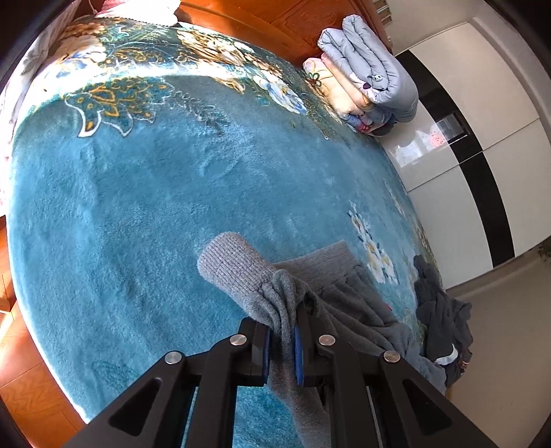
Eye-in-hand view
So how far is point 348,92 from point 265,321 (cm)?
99.8 cm
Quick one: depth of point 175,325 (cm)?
13.1 cm
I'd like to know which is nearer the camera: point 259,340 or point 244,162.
point 259,340
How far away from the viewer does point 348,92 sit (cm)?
73.1 cm
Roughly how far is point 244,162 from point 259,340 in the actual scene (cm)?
22.4 cm
